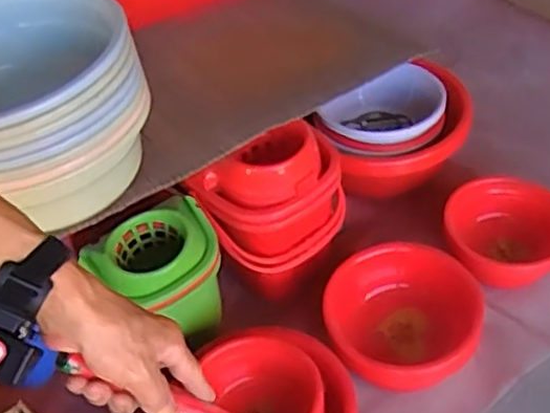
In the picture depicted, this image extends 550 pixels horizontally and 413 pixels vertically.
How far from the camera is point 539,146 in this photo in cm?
183.1

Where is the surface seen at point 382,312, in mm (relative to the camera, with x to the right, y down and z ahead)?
(240, 236, 1496)

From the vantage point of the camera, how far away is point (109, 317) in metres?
0.494

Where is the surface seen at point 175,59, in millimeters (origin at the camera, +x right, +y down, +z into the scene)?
(-165, -245, 1128)

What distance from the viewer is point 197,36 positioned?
1164mm

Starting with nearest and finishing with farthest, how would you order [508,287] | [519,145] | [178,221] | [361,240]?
[178,221], [508,287], [361,240], [519,145]

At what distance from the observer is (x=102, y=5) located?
869mm

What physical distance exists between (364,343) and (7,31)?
964 mm

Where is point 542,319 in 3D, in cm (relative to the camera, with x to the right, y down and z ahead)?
(59.7, 25.2, 148.5)

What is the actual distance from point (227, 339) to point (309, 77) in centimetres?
55.3

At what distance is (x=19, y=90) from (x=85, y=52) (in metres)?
0.103

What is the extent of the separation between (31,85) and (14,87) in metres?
0.023

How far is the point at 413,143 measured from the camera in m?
1.668

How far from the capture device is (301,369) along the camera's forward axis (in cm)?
125.0

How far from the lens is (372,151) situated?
1.718m

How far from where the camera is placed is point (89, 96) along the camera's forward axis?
0.783 metres

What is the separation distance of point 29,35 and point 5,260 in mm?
525

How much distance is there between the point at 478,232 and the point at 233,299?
2.040 feet

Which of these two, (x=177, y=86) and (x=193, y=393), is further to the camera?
(x=177, y=86)

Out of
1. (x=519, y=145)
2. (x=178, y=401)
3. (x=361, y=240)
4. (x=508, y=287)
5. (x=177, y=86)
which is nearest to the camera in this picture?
(x=178, y=401)

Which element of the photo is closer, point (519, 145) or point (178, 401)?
point (178, 401)

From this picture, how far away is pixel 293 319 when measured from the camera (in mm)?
1643

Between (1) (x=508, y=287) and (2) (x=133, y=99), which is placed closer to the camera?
(2) (x=133, y=99)
